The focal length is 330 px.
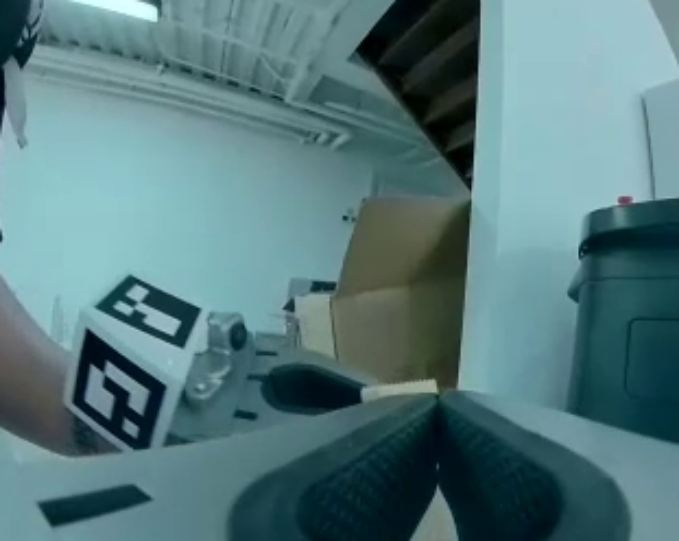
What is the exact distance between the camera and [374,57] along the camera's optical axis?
198.6 centimetres

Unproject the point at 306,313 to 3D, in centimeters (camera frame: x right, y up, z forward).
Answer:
(-9.7, -12.4, 99.5)

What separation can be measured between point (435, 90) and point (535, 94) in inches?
60.03

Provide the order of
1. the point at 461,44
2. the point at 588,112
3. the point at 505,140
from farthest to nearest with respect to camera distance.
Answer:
the point at 461,44 > the point at 588,112 > the point at 505,140

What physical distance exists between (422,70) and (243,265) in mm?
2232

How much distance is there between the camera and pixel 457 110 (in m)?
1.91

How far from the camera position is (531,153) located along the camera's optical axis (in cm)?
65.7

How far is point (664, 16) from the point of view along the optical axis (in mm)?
1734

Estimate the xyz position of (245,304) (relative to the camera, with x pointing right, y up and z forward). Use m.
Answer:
(-0.854, -0.309, 3.097)

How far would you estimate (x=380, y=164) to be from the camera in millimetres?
3485

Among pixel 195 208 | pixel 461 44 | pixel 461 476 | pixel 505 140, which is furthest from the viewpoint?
pixel 195 208

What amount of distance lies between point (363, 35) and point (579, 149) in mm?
1590

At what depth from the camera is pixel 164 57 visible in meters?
2.45

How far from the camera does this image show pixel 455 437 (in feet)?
0.32

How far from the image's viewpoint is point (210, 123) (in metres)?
2.99

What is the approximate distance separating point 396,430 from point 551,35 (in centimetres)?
113.8

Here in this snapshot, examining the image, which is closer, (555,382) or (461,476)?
(461,476)

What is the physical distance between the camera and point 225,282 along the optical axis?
3.06 m

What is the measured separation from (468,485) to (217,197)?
3248mm

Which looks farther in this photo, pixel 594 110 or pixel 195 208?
pixel 195 208

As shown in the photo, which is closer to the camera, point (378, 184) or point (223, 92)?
point (223, 92)

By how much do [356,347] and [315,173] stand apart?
2.75 metres

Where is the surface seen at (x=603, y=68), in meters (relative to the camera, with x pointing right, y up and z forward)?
(0.938, 0.756, 0.805)
